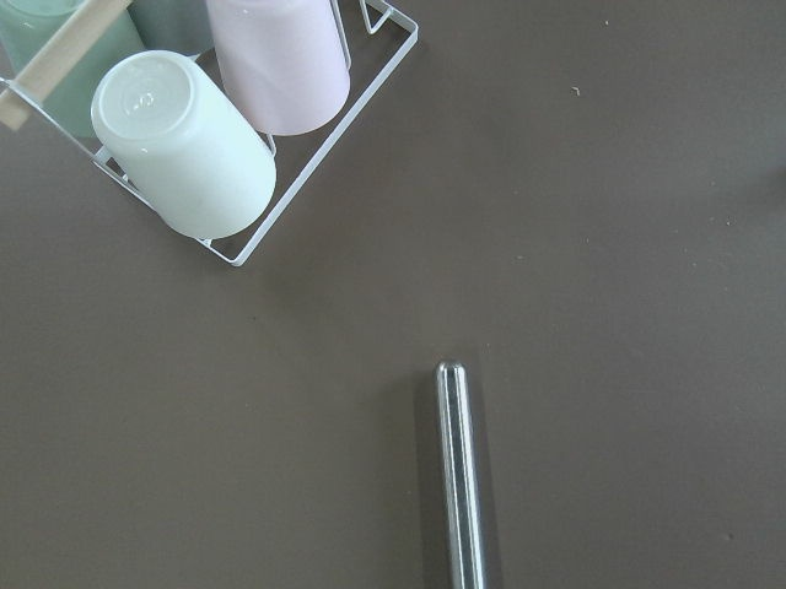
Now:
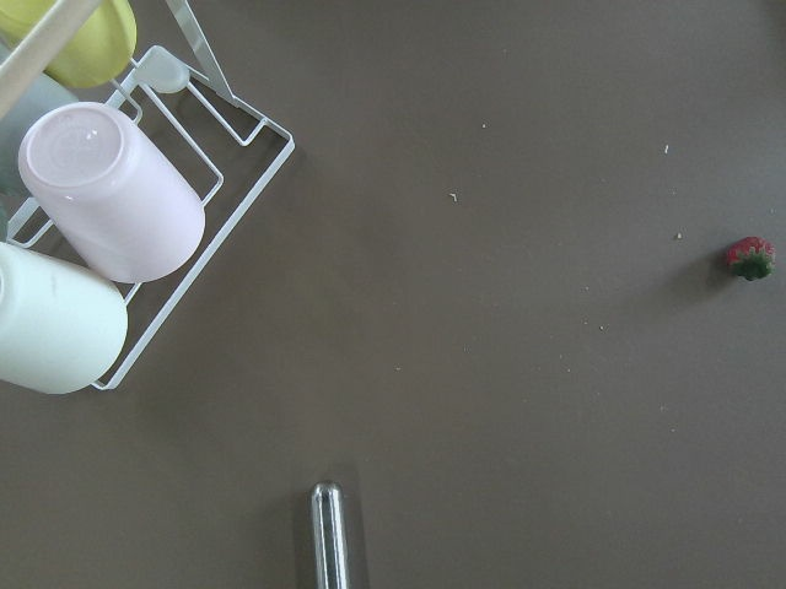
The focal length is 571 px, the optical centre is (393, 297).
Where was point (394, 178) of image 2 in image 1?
[517, 71]
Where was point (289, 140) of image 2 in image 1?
[413, 31]
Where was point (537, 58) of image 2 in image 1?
out of view
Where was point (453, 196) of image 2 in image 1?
[576, 90]
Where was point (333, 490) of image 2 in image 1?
[458, 366]
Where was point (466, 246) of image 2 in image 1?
[588, 138]
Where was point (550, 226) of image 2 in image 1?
[675, 121]
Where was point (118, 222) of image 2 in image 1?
[291, 50]
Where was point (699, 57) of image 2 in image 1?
out of view
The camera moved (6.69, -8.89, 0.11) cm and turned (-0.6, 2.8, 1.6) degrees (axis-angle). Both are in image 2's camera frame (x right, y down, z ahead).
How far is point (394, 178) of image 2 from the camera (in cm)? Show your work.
In image 1: (517, 71)
Lens distortion: small
Corrected for the turn = (517, 71) rotated by (0.6, -2.8, -1.6) degrees = (482, 63)
Disparity in y = 63 - 178 = -115 px
Pixels from centre = 63 - 297 = -234 px
Depth = (focal length * move down - pixels from centre * move ahead) / disparity = (571 * (-8.89) - (-234) * 0.11) / (-115) = (-5076.19 - (-25.74)) / (-115) = -5050.45 / (-115) = 43.9 cm
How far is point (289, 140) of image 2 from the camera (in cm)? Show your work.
In image 1: (413, 31)
Lens distortion: small
Corrected for the turn = (413, 31) rotated by (0.6, -2.8, -1.6) degrees = (378, 24)
Disparity in y = 24 - 140 = -116 px
Pixels from centre = 24 - 297 = -273 px
Depth = (focal length * move down - pixels from centre * move ahead) / disparity = (571 * (-8.89) - (-273) * 0.11) / (-116) = (-5076.19 - (-30.03)) / (-116) = -5046.16 / (-116) = 43.5 cm
